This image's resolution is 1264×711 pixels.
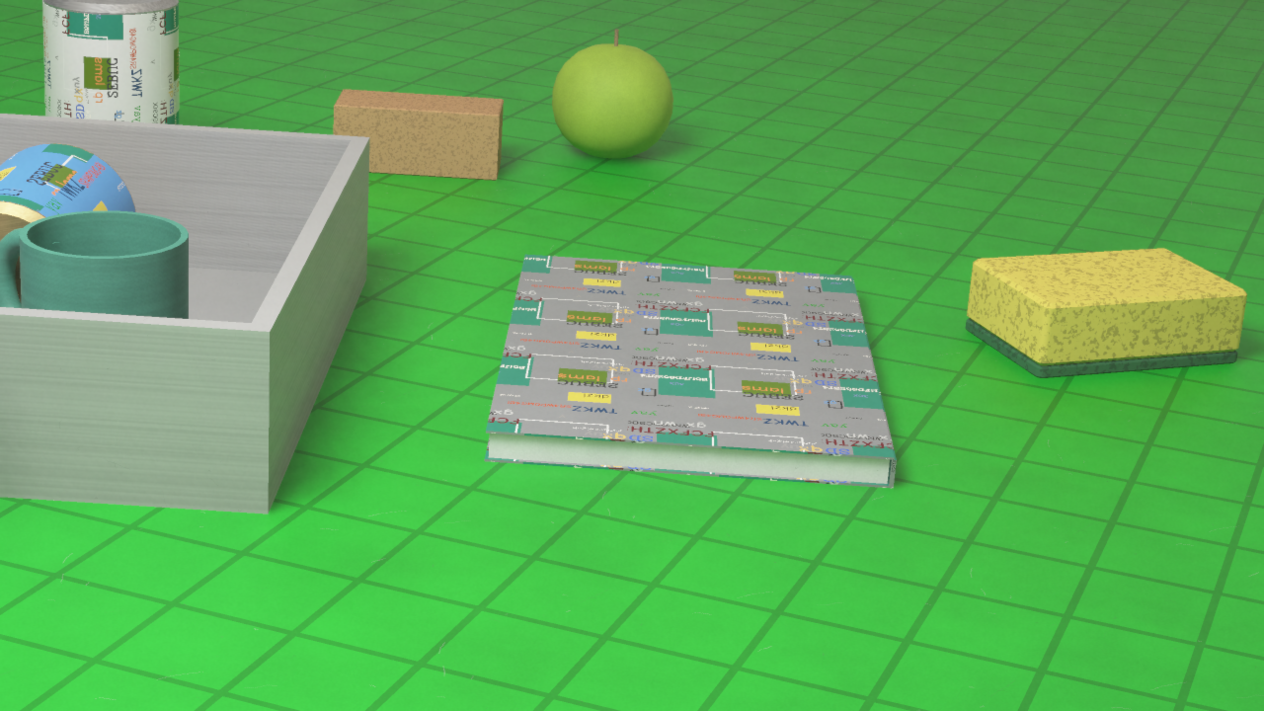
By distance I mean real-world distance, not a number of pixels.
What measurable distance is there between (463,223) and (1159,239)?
1.338 ft

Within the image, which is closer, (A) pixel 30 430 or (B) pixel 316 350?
(A) pixel 30 430

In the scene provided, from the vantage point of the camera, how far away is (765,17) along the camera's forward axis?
1886 mm

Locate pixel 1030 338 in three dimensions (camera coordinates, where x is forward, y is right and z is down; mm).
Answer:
(1081, 191, -8)

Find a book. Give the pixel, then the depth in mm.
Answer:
(689, 373), 1014 mm

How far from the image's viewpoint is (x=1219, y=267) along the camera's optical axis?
1275mm

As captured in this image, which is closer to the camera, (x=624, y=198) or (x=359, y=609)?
(x=359, y=609)

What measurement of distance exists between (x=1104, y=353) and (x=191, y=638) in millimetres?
501

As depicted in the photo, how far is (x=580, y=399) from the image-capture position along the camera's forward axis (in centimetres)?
97.5

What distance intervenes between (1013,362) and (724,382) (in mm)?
172

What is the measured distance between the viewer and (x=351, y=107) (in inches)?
52.58

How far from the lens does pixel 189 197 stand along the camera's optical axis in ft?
3.725

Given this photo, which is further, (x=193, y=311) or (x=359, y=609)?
(x=193, y=311)

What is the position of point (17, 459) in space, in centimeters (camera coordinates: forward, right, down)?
(86.9, -23.7, 4.0)

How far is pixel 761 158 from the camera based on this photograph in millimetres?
1441

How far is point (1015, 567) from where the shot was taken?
871 millimetres

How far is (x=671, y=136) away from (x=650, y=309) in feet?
1.321

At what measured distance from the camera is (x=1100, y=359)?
3.566 feet

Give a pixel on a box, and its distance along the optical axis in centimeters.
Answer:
(425, 132), 134.1 centimeters
